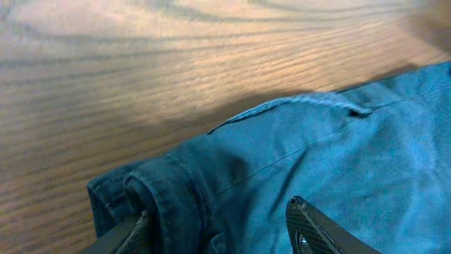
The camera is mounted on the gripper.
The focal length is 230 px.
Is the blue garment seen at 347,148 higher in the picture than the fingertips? Yes.
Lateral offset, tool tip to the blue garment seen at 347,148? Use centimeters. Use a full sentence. The side offset from the fingertips to the blue garment seen at 347,148 works out to 8.4 centimeters right.
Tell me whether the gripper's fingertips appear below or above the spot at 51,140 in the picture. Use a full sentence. In the picture, the gripper's fingertips are below the spot at 51,140.
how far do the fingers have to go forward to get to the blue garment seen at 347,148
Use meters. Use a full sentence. The fingertips would draw level with the blue garment seen at 347,148 after a forward move of 0.064 meters.
